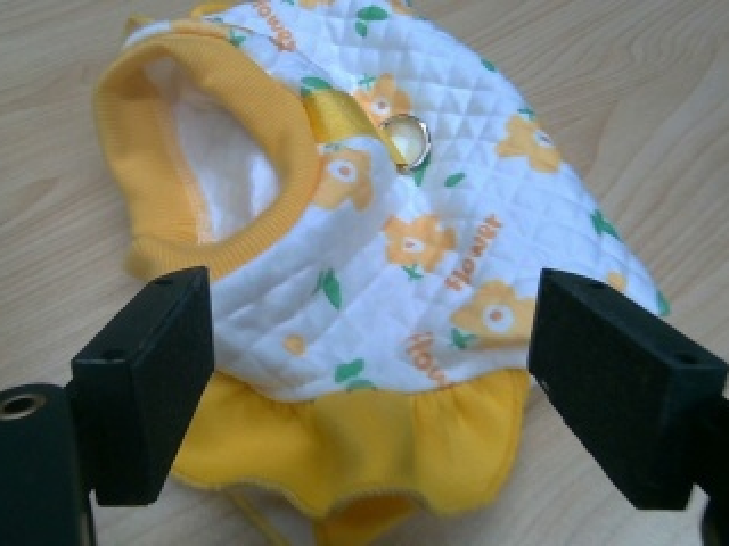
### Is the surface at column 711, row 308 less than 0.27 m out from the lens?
Yes

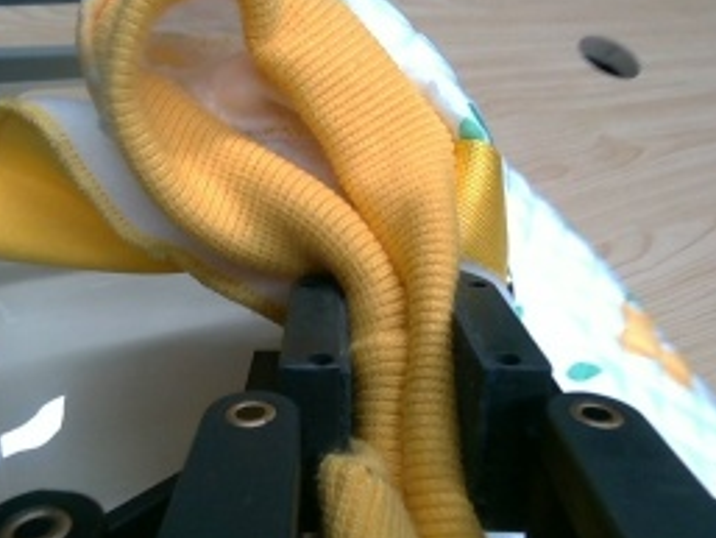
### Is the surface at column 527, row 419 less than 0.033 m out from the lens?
No

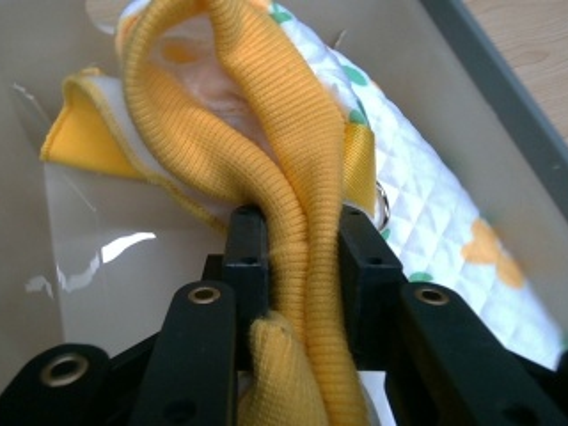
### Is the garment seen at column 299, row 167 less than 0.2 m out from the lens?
Yes

